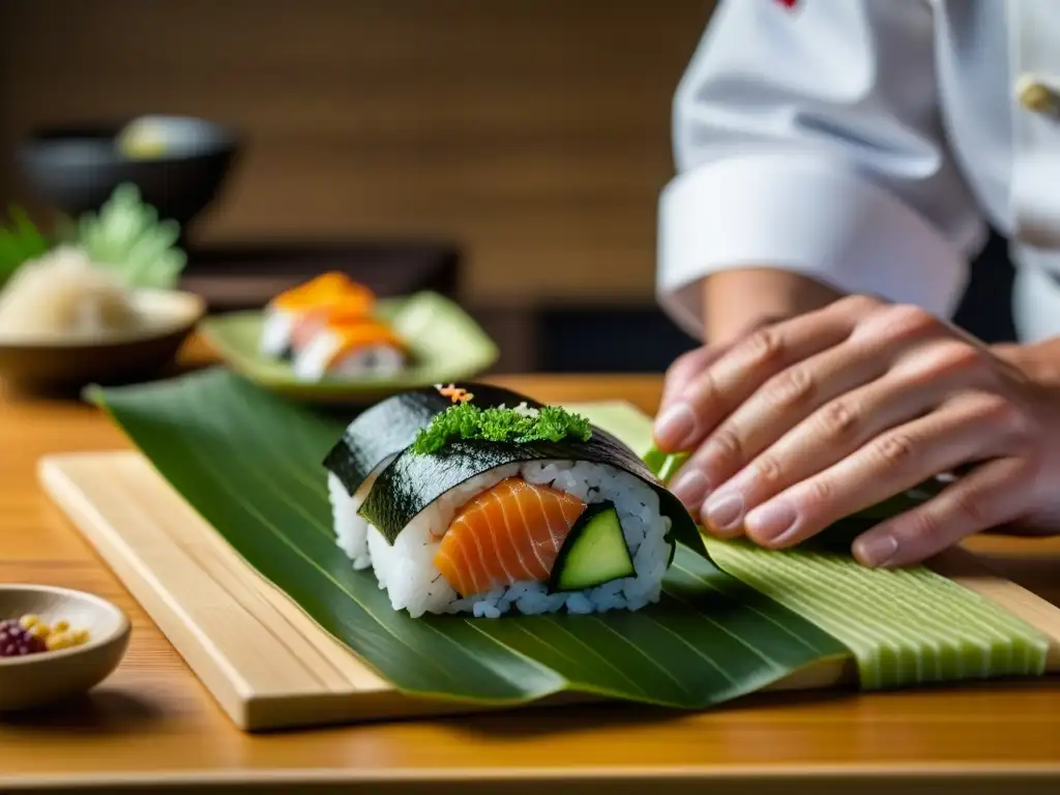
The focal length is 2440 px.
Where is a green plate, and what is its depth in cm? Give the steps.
Location: (408, 318)
Endpoints: (222, 358), (495, 346)
Size in the image = √((495 − 222)² + (358 − 346)²) = 273 px
Physical size ≈ 11.5 cm
Distance from the camera = focal length × physical size ÷ size in the image = 2440 × 11.5 ÷ 273 = 102.8 cm
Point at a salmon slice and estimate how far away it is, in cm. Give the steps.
Location: (505, 536)
Endpoints: (441, 572), (576, 497)
Size in the image = √((576 − 441)² + (572 − 497)²) = 154 px
Physical size ≈ 4.3 cm
Distance from the camera = focal length × physical size ÷ size in the image = 2440 × 4.3 ÷ 154 = 68.1 cm
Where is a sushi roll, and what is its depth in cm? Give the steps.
Location: (518, 517)
Endpoints: (358, 506), (696, 529)
Size in the image = √((696 − 358)² + (529 − 506)²) = 339 px
Physical size ≈ 9.5 cm
Distance from the camera = focal length × physical size ÷ size in the image = 2440 × 9.5 ÷ 339 = 68.4 cm
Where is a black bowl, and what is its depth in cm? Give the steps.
Location: (105, 166)
Endpoints: (20, 168), (230, 166)
Size in the image = √((230 − 20)² + (168 − 166)²) = 210 px
Physical size ≈ 11.6 cm
Distance from the camera = focal length × physical size ÷ size in the image = 2440 × 11.6 ÷ 210 = 134.8 cm
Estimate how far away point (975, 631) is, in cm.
65.8
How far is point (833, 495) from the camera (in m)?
0.713
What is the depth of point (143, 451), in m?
0.826
